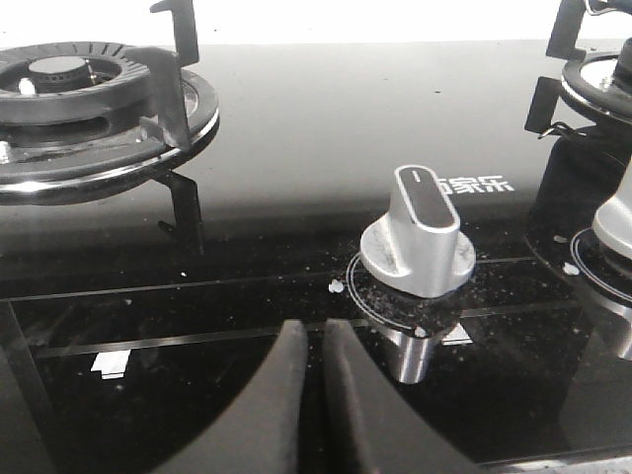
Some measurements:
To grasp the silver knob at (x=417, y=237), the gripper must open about 3.7 cm.
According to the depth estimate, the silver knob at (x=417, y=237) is 15.8 cm from the camera.
